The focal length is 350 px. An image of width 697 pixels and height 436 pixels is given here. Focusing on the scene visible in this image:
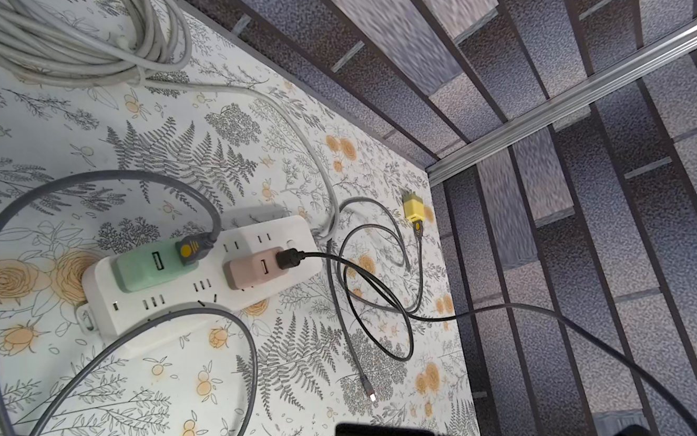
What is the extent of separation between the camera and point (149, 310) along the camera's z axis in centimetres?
28.8

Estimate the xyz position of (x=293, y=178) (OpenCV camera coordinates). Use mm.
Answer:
(-74, -49, 510)

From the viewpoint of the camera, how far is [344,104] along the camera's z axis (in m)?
0.703

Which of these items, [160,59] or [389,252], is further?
[389,252]

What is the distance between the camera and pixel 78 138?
1.080 feet

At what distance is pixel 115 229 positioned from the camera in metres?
0.322

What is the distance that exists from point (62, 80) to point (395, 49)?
0.455 meters

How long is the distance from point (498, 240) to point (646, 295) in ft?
0.945

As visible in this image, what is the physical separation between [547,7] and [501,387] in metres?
0.658

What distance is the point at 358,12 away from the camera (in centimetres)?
55.2

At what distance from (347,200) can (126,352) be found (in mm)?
366

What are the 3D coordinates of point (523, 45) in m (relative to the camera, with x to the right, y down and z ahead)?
(0.312, -0.283, 0.631)

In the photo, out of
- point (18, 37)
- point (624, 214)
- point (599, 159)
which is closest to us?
point (18, 37)

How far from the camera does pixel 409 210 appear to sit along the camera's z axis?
0.706m

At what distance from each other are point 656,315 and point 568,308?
0.136 m

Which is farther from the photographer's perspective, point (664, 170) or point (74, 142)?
point (664, 170)

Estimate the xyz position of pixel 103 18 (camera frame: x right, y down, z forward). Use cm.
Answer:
(-23.8, -18.1, 38.8)

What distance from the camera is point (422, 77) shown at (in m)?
0.672

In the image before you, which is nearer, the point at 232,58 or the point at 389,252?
the point at 232,58

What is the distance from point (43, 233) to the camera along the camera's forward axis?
285 mm

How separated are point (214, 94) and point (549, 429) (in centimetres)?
76.6

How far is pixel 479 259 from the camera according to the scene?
79.8 centimetres

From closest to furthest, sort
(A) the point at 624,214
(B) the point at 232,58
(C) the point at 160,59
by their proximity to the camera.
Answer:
(C) the point at 160,59
(B) the point at 232,58
(A) the point at 624,214
